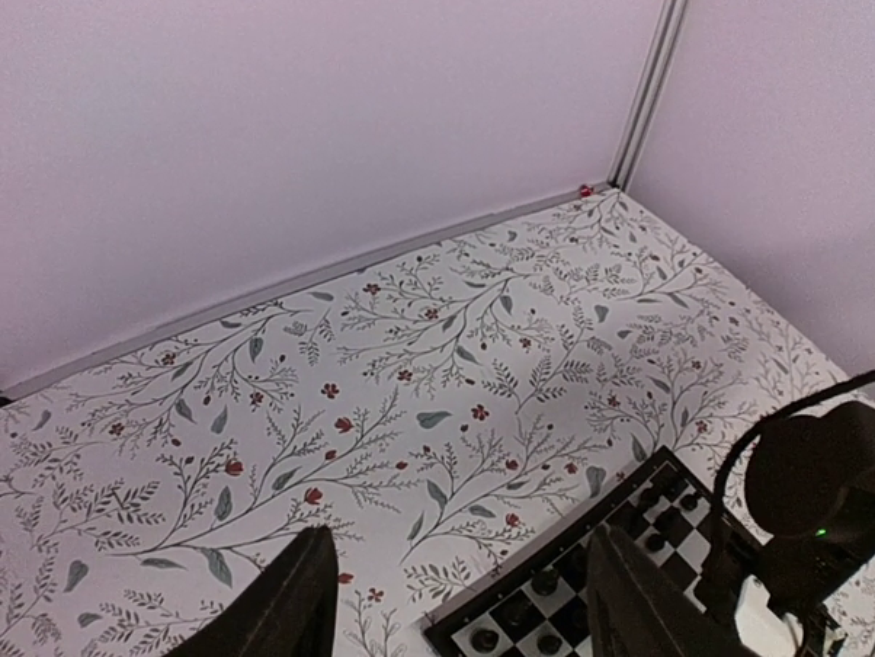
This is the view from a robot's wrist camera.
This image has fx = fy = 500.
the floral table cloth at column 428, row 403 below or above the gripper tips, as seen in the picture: above
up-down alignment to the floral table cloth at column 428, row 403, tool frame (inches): down by 8
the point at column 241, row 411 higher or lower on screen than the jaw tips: higher
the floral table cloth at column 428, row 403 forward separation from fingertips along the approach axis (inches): 12
